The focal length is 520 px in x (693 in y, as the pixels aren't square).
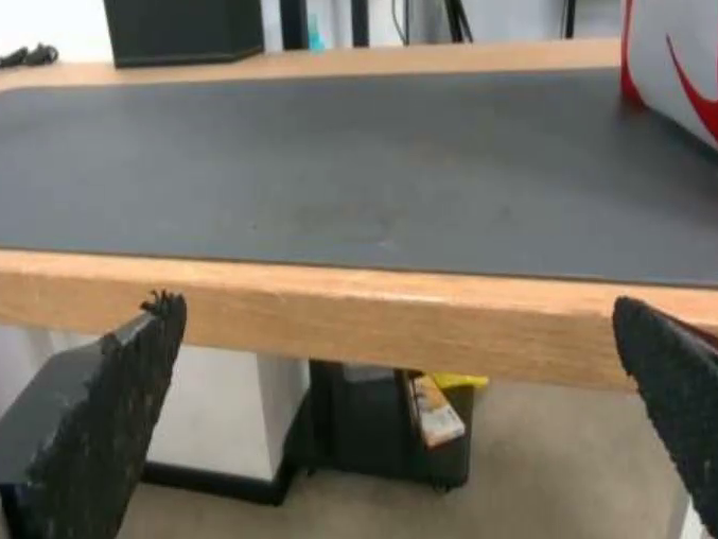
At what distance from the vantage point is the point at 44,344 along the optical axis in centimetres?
112.6

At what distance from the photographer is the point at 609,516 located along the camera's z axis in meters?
1.093

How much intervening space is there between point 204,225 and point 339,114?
0.200m

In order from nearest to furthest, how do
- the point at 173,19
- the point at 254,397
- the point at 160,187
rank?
the point at 160,187
the point at 173,19
the point at 254,397

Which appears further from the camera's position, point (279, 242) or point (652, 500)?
point (652, 500)

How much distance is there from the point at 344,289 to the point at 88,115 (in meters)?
0.431

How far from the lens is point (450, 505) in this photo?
3.752 feet

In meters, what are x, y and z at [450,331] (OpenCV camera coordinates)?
(0.040, 0.021, 0.229)

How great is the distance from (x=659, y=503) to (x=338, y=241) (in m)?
1.152

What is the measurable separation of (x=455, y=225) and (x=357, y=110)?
21.7 cm

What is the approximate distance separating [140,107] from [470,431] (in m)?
0.924

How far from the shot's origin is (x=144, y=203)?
33.3 cm

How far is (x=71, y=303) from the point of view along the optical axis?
27.8cm

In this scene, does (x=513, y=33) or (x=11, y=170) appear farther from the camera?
(x=513, y=33)

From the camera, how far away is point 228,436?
1.157m

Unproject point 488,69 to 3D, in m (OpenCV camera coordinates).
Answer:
(0.141, -0.163, 0.575)

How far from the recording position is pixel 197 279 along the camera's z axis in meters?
0.252

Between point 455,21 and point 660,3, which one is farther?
point 455,21

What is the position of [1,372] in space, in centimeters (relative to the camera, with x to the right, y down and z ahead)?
(-81.2, 17.7, 115.6)

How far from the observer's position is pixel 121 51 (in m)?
0.790

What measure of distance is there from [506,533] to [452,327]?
3.199ft

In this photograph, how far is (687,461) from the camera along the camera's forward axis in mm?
97

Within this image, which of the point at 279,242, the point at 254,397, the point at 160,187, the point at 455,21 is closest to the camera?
the point at 279,242
